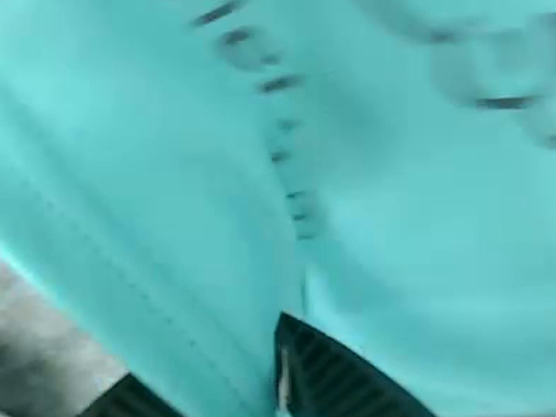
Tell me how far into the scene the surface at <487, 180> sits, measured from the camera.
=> Approx. 14.1 centimeters.
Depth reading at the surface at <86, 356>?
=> Approx. 17.6 centimeters.
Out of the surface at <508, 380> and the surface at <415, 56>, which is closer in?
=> The surface at <415, 56>.
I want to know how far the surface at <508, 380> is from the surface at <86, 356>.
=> Approx. 11.1 centimeters.
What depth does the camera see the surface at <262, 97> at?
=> Approx. 13.6 centimeters.
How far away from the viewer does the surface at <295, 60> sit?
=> Approx. 13.4 centimeters.
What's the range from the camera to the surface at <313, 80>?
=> Approx. 13.6 centimeters.
